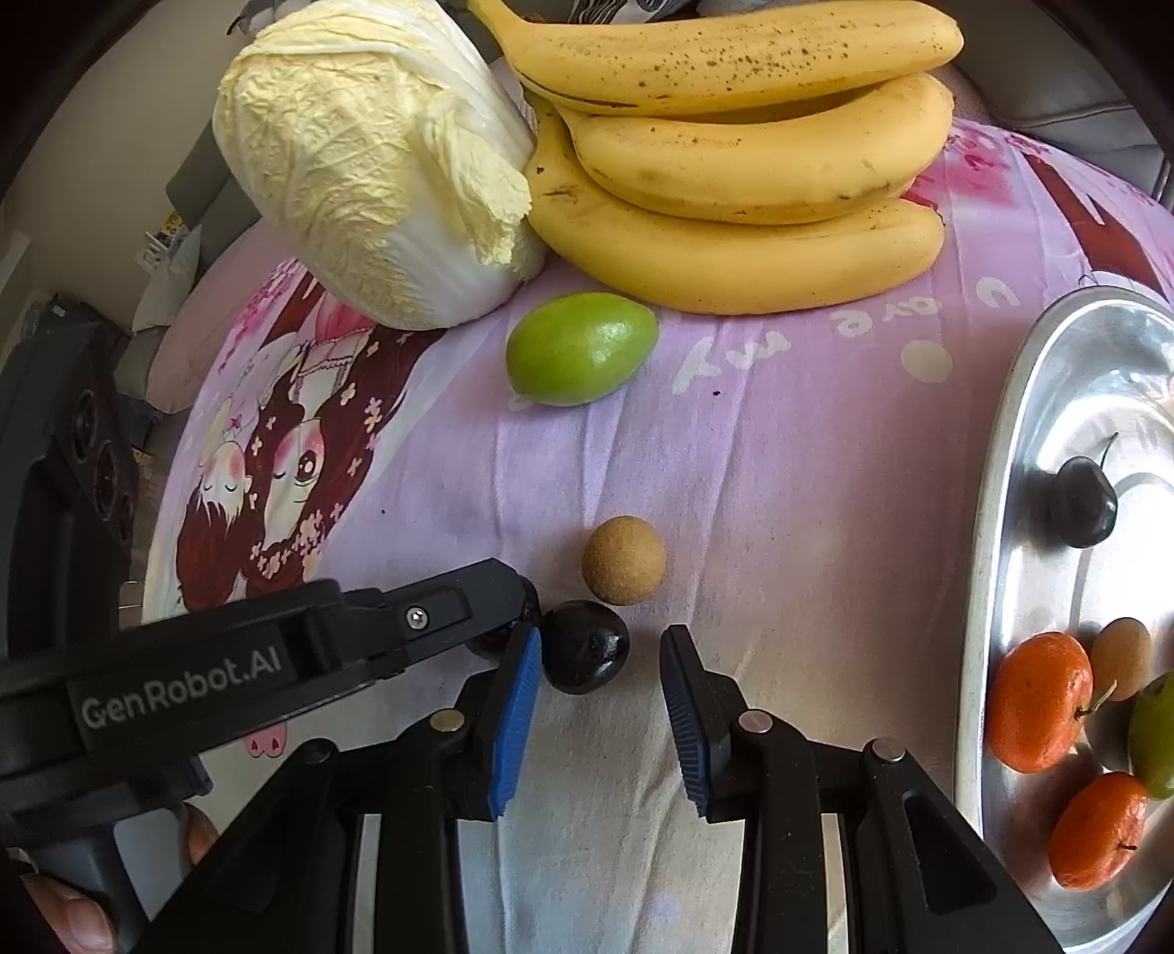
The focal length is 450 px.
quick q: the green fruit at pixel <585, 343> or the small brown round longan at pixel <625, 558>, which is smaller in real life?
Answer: small brown round longan
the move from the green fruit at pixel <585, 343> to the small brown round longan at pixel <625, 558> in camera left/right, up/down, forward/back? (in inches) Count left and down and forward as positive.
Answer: [-0.5, 2.6, -0.5]
